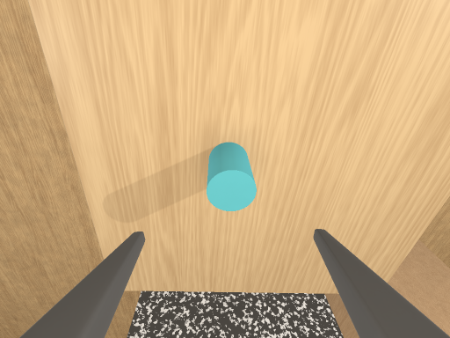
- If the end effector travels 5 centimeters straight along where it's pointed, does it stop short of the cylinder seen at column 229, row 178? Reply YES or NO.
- YES.
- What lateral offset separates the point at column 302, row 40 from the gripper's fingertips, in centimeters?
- Right: 7.6 centimeters.
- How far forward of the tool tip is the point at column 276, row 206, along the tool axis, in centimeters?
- 18.7 centimeters.
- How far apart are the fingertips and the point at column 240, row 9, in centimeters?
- 20.9 centimeters.
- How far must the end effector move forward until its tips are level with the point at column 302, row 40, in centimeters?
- 17.6 centimeters.
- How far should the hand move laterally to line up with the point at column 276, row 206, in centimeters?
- Right: 7.4 centimeters.
